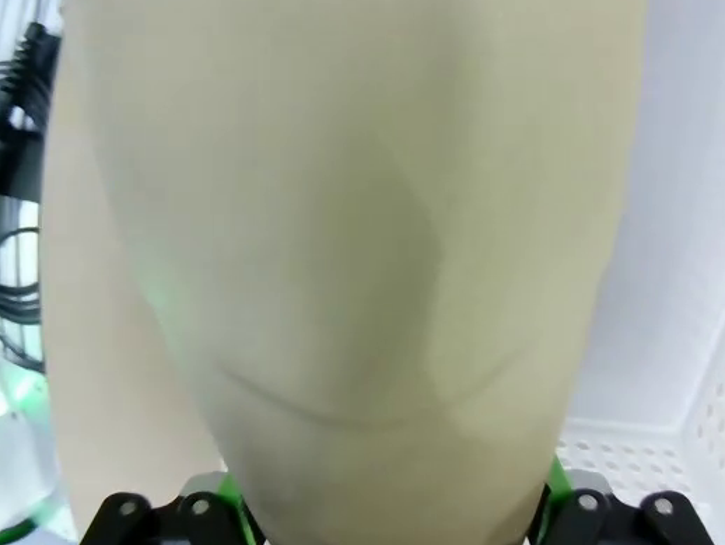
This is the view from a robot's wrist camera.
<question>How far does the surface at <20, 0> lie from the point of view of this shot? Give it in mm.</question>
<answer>327 millimetres</answer>
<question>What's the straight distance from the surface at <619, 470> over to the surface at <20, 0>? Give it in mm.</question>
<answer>559 millimetres</answer>
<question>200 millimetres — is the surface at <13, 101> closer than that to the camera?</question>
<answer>no</answer>
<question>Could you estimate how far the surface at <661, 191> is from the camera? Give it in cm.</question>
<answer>18.2 centimetres</answer>
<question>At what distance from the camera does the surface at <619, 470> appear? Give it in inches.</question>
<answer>8.6 inches</answer>
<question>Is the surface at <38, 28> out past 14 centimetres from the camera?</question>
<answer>yes</answer>
